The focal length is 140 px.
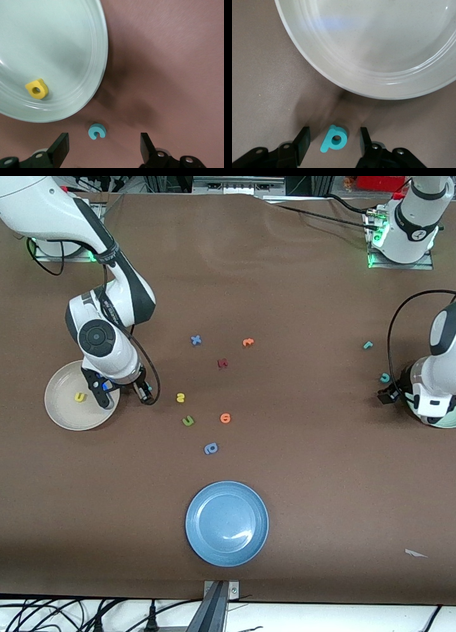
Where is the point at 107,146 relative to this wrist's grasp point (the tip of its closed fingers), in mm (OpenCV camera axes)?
(1, 33, 46)

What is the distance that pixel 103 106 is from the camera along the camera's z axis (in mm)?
185

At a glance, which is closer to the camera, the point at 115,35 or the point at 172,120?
the point at 115,35

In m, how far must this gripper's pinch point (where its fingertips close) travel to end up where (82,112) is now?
0.05

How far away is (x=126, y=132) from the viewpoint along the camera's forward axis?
0.643 feet

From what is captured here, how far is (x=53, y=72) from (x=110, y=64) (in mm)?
73

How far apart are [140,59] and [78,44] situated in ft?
0.24

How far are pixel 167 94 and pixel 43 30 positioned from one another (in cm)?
16.6

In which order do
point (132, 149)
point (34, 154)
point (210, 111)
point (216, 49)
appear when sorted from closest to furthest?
point (34, 154), point (216, 49), point (210, 111), point (132, 149)

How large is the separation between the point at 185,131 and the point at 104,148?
0.12 m

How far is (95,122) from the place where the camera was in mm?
197

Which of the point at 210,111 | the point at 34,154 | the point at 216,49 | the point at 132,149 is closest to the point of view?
the point at 34,154

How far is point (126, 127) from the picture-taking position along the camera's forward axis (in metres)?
0.19

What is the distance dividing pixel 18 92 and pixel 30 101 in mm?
19

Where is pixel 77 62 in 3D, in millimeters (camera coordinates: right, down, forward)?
(-42, -28, 162)

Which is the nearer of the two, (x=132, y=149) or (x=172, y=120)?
(x=172, y=120)

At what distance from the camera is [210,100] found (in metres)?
0.16

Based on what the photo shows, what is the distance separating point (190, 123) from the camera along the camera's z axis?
177 millimetres

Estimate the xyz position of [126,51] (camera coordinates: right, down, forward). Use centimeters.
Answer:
(1.5, -3.9, 15.5)

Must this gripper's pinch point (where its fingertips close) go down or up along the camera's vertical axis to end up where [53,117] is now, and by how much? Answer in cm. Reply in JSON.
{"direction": "up", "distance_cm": 2.2}

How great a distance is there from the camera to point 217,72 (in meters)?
0.15

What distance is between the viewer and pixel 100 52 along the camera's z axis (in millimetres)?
139

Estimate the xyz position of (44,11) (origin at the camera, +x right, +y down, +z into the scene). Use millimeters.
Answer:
(-74, -81, 147)

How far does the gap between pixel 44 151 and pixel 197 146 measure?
0.635ft

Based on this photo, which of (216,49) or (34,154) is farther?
(216,49)

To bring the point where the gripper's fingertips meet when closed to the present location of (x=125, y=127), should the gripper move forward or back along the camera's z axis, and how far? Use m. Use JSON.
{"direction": "forward", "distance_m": 0.028}

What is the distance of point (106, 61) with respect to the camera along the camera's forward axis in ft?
0.44
